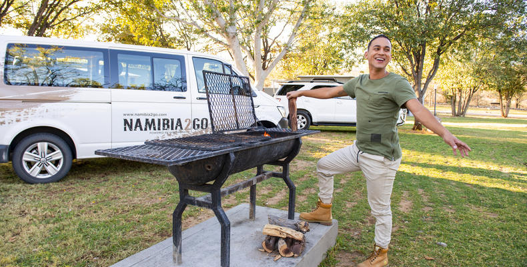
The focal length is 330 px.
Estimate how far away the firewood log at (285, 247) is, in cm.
275.2
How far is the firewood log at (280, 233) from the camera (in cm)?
278.9
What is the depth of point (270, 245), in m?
2.83
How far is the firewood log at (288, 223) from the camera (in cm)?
303.5
